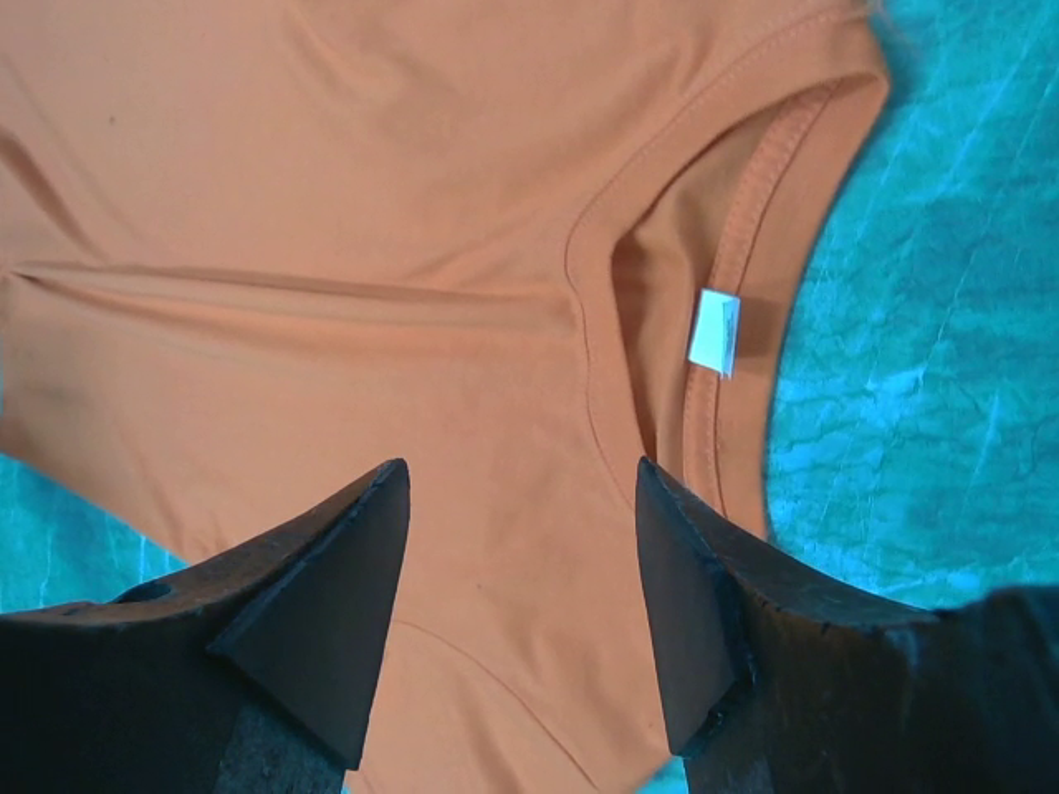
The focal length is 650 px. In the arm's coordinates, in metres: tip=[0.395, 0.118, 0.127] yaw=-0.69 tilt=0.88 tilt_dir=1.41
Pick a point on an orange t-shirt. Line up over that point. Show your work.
Orange t-shirt: pixel (321, 239)
Going straight down, the gripper lands at: (684, 408)
Offset right in the image ≈ -0.192 m
Offset up in the image ≈ 0.069 m
Image right, in the arm's axes = (cos(yaw), sin(yaw)) = (cos(-0.69), sin(-0.69)) = (0.771, -0.637)
Image up, in the arm's axes = (-sin(yaw), cos(yaw)) = (0.637, 0.771)
Move = offset right × image right + offset up × image up = -0.192 × (0.771, -0.637) + 0.069 × (0.637, 0.771) = (-0.104, 0.176) m
Goal = tip + move = (0.395, 0.118) + (-0.104, 0.176) = (0.291, 0.294) m
Distance to move = √((-0.104)² + 0.176²) = 0.204 m
Lined up to begin with (within 0.02 m)? 0.204 ≥ 0.02, so no
